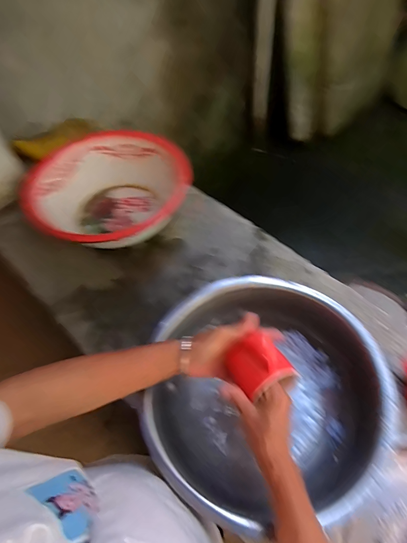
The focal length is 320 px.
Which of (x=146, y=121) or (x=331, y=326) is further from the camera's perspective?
(x=146, y=121)

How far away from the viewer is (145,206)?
2.809 ft

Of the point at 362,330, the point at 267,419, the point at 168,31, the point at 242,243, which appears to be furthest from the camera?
the point at 168,31

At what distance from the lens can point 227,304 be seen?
1.853 feet

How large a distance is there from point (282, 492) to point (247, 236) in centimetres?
53.6

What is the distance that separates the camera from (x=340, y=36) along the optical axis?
1.77 meters

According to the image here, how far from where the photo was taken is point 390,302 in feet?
3.85

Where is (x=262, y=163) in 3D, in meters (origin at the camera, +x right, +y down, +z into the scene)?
(0.341, -0.617, 1.859)

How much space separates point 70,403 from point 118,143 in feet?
2.17

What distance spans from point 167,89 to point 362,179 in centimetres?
138.1

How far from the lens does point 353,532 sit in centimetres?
44.3

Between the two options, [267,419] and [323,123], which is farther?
[323,123]

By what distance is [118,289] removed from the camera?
70.4cm

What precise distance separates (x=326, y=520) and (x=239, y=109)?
5.395 feet

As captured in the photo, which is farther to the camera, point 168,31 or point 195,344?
point 168,31

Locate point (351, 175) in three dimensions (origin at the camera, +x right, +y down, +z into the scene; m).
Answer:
(0.929, -0.597, 2.002)

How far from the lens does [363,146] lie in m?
2.01

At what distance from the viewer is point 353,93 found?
202.7 centimetres

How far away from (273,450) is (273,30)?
74.61 inches

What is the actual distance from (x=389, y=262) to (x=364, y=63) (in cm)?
120.5

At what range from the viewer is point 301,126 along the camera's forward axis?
6.510 ft

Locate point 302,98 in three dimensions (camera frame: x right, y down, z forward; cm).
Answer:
(58.3, -100.9, 189.4)

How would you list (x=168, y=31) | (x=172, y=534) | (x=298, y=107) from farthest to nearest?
1. (x=298, y=107)
2. (x=168, y=31)
3. (x=172, y=534)
